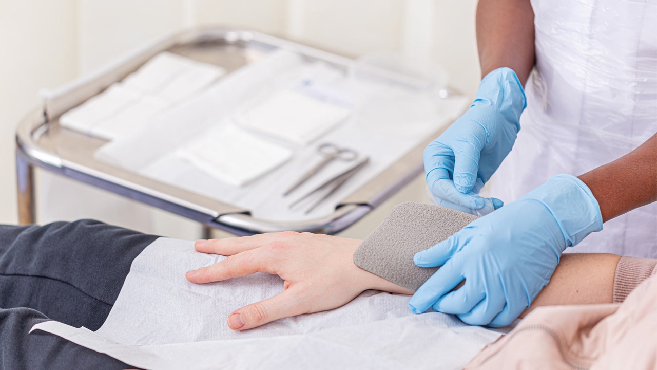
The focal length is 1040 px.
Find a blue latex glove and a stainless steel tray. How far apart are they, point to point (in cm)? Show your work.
Blue latex glove: at (507, 253), depth ~ 100.5 cm
Stainless steel tray: at (167, 196), depth ~ 130.2 cm
Difference across the image ~ 37.8 cm
Depth difference = 130.2 - 100.5 = 29.7 cm
Straight-line distance = sqrt(difference across the image**2 + depth difference**2) = sqrt(37.8**2 + 29.7**2) = 48.1 cm
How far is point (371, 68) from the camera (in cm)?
163.3
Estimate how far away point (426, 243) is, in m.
1.042
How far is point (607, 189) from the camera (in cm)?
105.8
